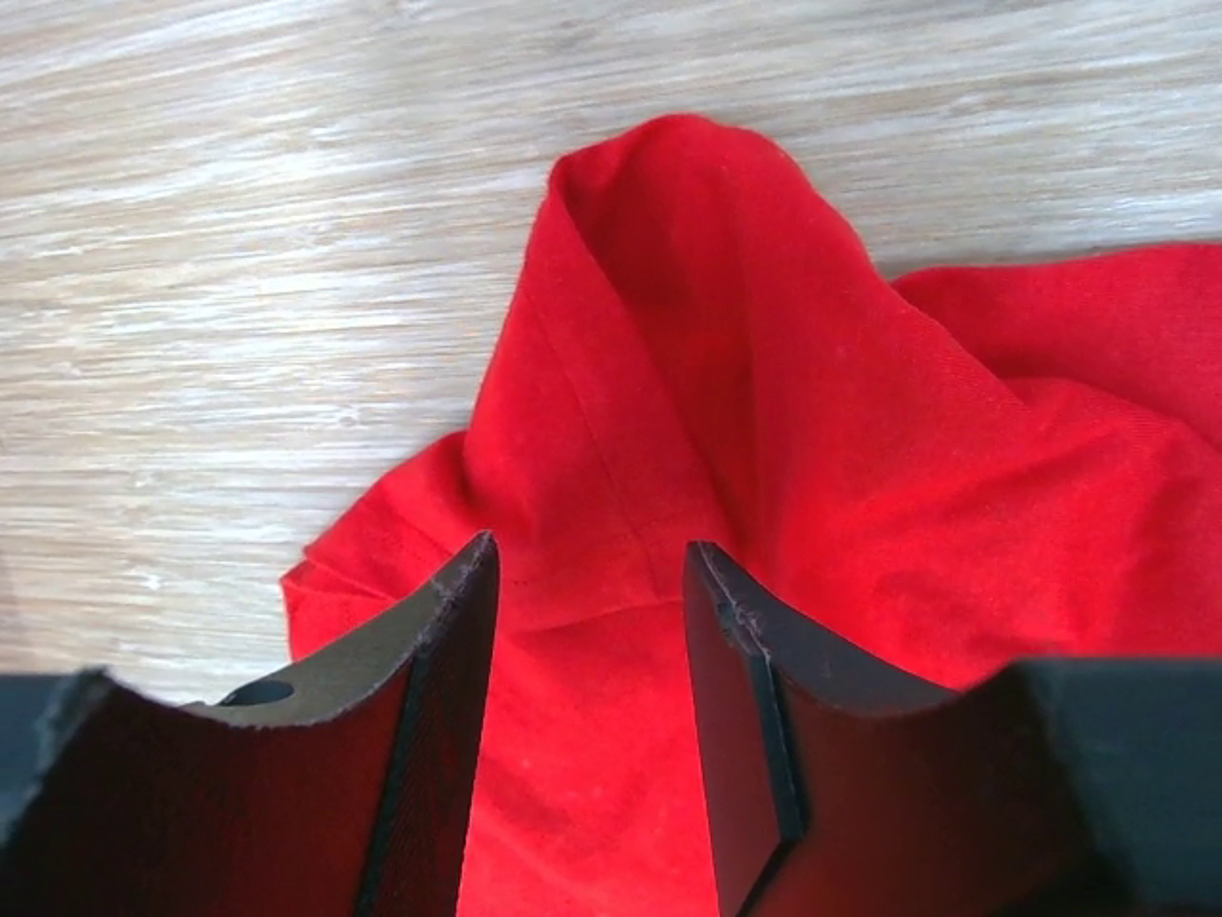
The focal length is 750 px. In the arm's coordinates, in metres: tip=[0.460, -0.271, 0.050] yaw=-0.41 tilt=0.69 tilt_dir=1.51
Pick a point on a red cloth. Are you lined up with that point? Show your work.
Red cloth: at (961, 459)
Spot straight below the gripper: (628, 515)
Offset right in the image ≈ 0.069 m
Offset up in the image ≈ 0.019 m
Image right, in the arm's axes = (cos(yaw), sin(yaw)) = (cos(-0.41), sin(-0.41)) = (0.917, -0.399)
Image up, in the arm's axes = (-sin(yaw), cos(yaw)) = (0.399, 0.917)
Move = offset right · image right + offset up · image up = 0.069 · (0.917, -0.399) + 0.019 · (0.399, 0.917) = (0.071, -0.010) m
New position = tip + move = (0.460, -0.271) + (0.071, -0.010) = (0.531, -0.281) m
Distance to move = √(0.071² + (-0.010)²) = 0.072 m
Lined up (within 0.02 m)? 0.072 ≥ 0.02, so no
